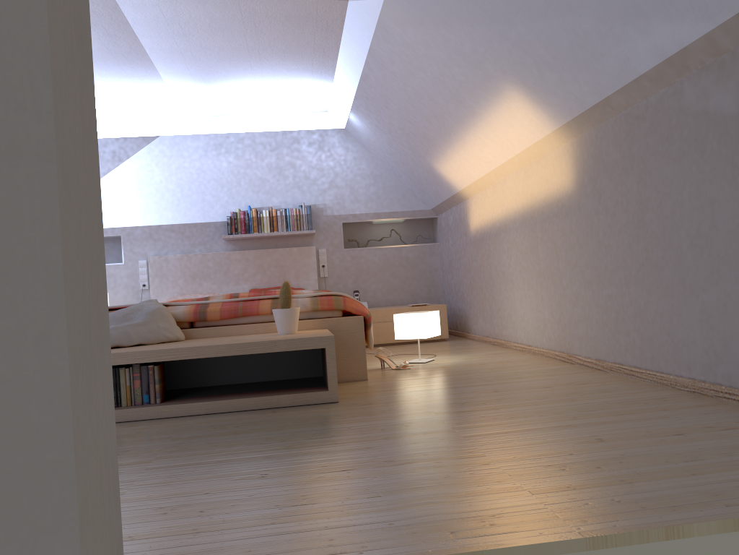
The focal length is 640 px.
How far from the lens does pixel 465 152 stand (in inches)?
188

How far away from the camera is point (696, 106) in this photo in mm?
2436

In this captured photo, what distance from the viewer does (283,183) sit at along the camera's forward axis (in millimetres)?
6574

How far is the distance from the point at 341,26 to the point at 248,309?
87.7 inches

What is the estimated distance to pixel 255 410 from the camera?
286cm

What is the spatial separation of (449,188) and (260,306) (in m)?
2.66

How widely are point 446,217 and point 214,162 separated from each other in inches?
94.9

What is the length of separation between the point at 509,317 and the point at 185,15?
305 cm

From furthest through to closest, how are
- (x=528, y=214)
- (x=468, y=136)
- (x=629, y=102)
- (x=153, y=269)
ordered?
(x=153, y=269) → (x=468, y=136) → (x=528, y=214) → (x=629, y=102)

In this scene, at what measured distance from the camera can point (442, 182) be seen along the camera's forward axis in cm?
574

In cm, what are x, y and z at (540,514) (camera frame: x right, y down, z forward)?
(36, 50, 135)

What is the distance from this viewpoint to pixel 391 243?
6990mm

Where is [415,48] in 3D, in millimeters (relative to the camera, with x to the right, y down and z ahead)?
(287, -1428, 4001)

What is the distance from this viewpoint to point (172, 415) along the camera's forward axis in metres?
2.83

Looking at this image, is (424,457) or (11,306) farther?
(424,457)

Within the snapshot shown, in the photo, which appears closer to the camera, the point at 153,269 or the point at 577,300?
the point at 577,300

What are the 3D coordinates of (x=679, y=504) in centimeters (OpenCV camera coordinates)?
(65, 48, 135)

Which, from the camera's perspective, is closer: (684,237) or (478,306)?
(684,237)

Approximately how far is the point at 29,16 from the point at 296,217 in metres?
5.46

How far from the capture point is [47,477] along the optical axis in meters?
0.91

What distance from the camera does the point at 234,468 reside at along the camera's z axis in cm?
190

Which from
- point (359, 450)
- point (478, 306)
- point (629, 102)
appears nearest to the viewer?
point (359, 450)

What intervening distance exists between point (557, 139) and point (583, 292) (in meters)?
0.87
